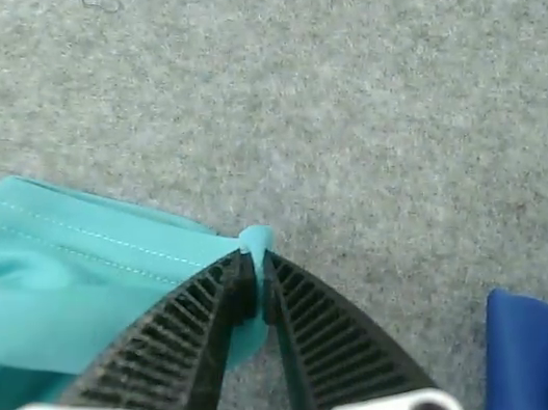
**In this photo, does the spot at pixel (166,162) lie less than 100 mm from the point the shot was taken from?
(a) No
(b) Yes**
a

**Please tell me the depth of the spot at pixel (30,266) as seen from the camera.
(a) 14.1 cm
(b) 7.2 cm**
a

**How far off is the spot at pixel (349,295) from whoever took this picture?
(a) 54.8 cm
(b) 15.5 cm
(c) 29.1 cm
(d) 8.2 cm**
b

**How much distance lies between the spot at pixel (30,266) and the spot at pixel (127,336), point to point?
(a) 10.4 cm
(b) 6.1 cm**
b

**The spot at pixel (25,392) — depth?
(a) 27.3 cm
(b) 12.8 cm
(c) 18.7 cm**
b

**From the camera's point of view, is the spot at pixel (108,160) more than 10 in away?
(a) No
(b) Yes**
a

